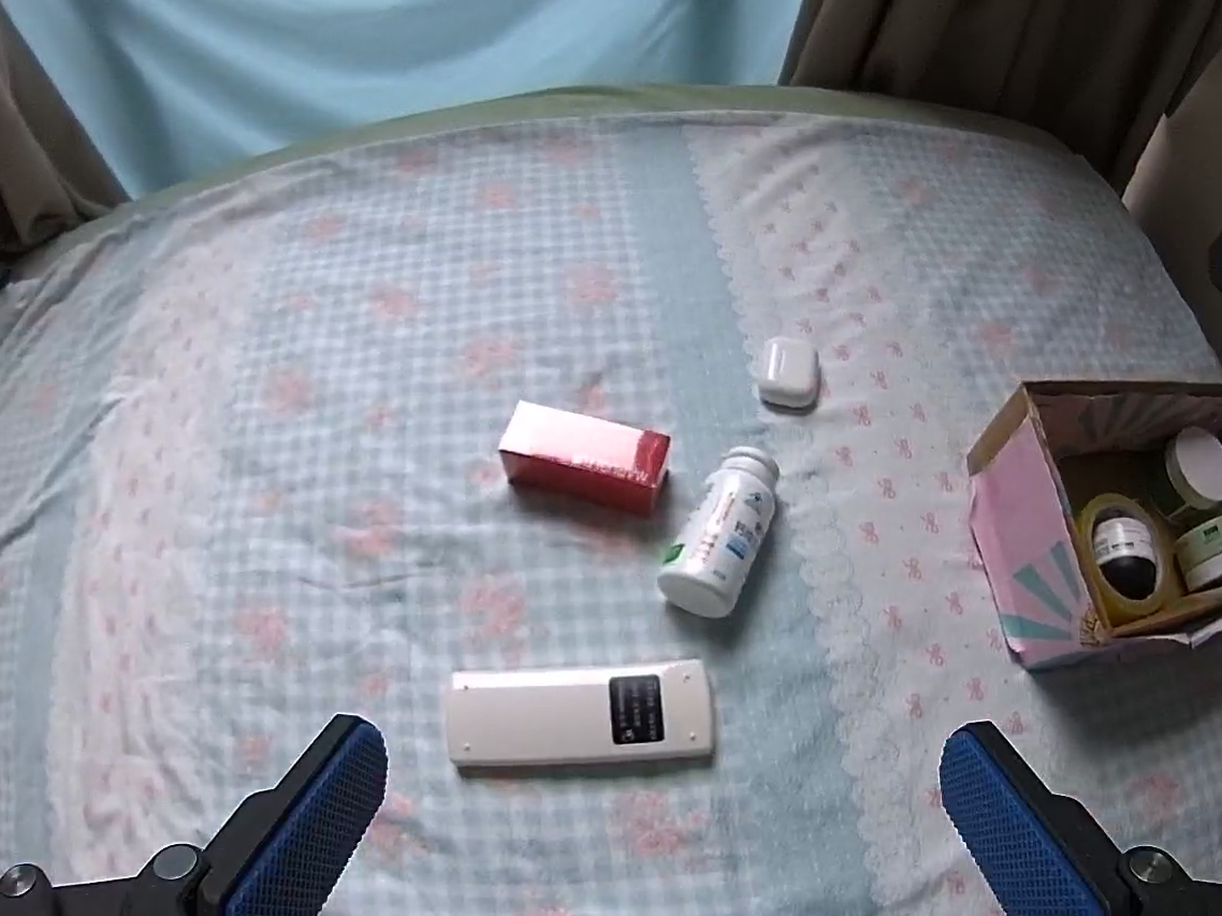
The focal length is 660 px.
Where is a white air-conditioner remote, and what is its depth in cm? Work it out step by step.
Position in the image: (639, 710)
Opposite edges: (445, 722), (711, 708)
Apparent size = √((711 - 445)² + (722 - 708)²) = 266 px
True size ≈ 15.7 cm
Depth = focal length × true size / apparent size = 660 × 15.7 / 266 = 39.0 cm
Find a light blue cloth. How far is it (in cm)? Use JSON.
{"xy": [329, 31], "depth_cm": 65.1}
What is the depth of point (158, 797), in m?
0.333
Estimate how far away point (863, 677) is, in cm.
40.5
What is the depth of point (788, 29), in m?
0.738
